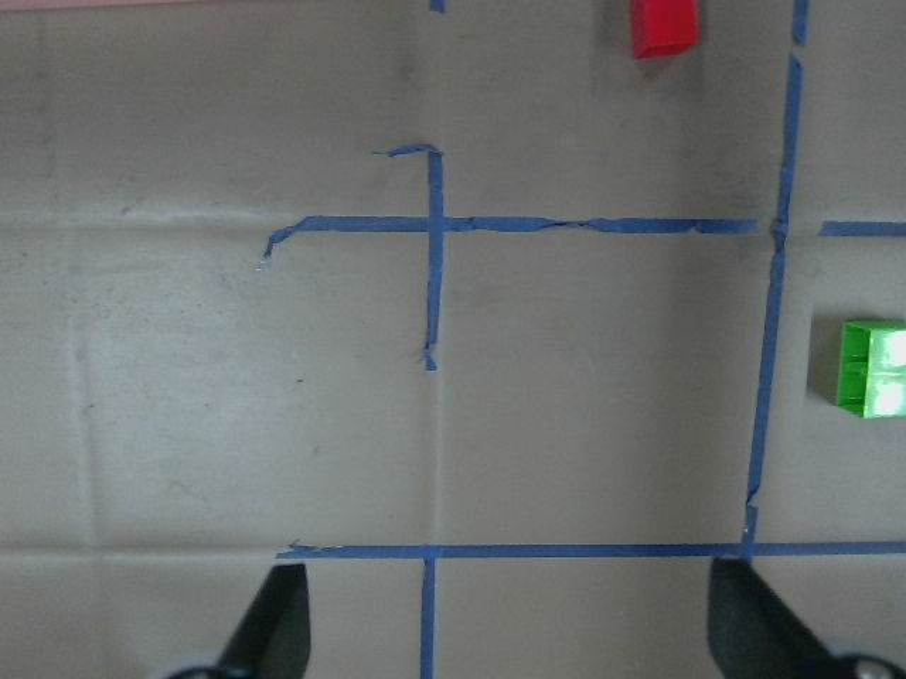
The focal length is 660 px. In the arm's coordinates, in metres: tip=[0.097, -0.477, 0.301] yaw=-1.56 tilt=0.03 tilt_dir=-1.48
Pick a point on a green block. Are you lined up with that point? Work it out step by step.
Green block: pixel (872, 347)
Spot straight below the gripper: (461, 374)
Offset right in the image ≈ 0.272 m
Offset up in the image ≈ 0.017 m
Image right, in the arm's axes = (cos(yaw), sin(yaw)) = (cos(-1.56), sin(-1.56)) = (0.011, -1.000)
Image up, in the arm's axes = (-sin(yaw), cos(yaw)) = (1.000, 0.011)
Move = offset right × image right + offset up × image up = 0.272 × (0.011, -1.000) + 0.017 × (1.000, 0.011) = (0.020, -0.272) m
Target = tip + move = (0.097, -0.477) + (0.020, -0.272) = (0.117, -0.749) m
Distance to move = √(0.020² + (-0.272)²) = 0.273 m
Lined up (within 0.02 m)? 0.273 ≥ 0.02, so no
